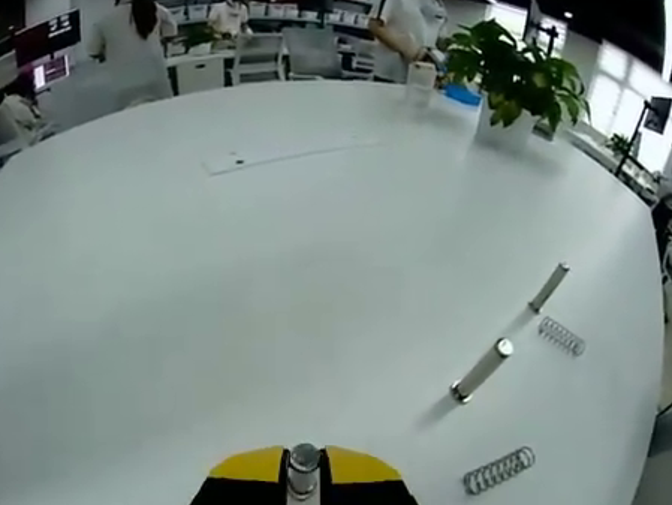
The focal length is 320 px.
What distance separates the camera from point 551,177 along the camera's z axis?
640 mm

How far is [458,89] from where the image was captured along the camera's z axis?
1.239 m

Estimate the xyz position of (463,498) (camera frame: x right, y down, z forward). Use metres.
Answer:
(0.080, 0.139, 0.134)

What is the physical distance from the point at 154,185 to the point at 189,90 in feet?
8.400

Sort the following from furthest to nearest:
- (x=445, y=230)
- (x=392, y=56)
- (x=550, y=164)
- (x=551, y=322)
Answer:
(x=392, y=56), (x=550, y=164), (x=445, y=230), (x=551, y=322)

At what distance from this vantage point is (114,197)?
12.97 inches

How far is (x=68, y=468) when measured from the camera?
105mm

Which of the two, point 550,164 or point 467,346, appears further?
point 550,164

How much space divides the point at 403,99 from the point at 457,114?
18.1cm

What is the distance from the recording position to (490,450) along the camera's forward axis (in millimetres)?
159

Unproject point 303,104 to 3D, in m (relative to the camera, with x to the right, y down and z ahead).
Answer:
(-0.071, -0.361, 0.706)

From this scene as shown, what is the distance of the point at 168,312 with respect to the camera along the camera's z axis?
211mm

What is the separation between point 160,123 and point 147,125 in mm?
36

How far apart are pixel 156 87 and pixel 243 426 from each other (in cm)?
124.0

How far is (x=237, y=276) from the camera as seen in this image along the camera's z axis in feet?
0.812

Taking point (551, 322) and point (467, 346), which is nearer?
point (467, 346)

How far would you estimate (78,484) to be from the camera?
3.94 inches
